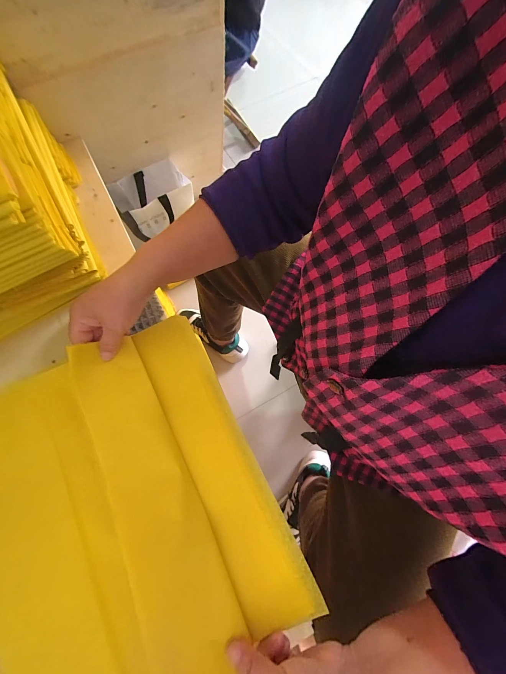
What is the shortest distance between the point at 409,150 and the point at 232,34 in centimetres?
107.7

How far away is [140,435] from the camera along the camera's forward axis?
0.296 meters

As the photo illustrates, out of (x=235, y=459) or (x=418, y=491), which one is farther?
(x=235, y=459)

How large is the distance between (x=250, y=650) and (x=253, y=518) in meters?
0.097

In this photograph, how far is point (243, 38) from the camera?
0.843 m

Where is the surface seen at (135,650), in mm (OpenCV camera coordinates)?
(-108, 287, 238)

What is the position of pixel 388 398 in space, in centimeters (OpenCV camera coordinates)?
(9.1, 4.2, 17.6)

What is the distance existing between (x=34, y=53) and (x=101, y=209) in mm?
257

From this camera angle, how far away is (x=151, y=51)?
1.747ft

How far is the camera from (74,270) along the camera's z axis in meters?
0.390

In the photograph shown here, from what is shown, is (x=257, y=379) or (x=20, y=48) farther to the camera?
(x=257, y=379)

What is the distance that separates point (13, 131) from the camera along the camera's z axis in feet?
1.098

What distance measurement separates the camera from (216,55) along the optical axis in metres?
0.609

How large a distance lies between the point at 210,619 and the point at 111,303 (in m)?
0.326

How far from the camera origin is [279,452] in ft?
2.440

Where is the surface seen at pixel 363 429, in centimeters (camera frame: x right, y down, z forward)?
(8.9, 7.4, 20.9)

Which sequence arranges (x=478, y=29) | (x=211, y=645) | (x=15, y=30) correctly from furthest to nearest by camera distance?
(x=15, y=30), (x=211, y=645), (x=478, y=29)

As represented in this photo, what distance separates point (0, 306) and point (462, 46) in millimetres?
549

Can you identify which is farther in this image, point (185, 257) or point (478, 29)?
point (185, 257)

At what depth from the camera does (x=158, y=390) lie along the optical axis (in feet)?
1.082

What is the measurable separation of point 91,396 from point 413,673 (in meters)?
0.377

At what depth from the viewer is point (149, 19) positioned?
0.487 m

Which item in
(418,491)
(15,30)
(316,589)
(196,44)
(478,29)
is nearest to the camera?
(478,29)
